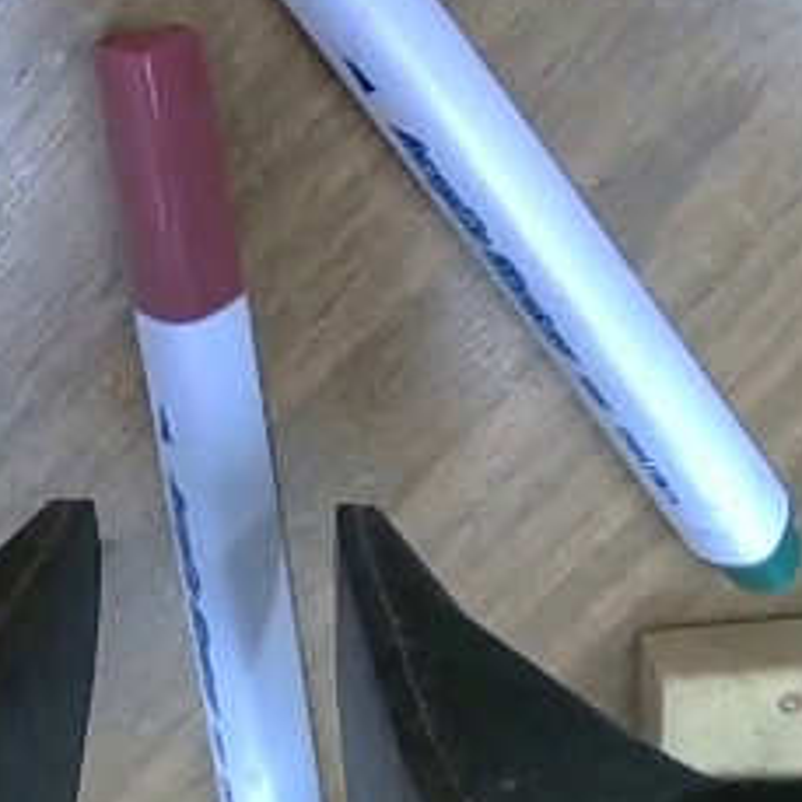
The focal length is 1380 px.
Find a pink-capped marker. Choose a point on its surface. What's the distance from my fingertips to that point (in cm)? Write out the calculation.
Where the fingertips would meet: pixel (212, 533), depth: about 14.9 cm
Pink-capped marker: pixel (166, 134), depth: about 14.5 cm
Forward = object depth - fingertip depth = 14.5 - 14.9 = -0.4 cm
Right of the fingertips: about -0.5 cm
Down from the fingertips: about -4.2 cm
Total distance = sqrt(forward^2 + right^2 + down^2) = sqrt((-0.4)^2 + (-0.5)^2 + (-4.2)^2) = 4.2 cm
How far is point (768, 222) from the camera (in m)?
0.16
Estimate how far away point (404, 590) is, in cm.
11.3
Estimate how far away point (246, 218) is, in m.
0.16
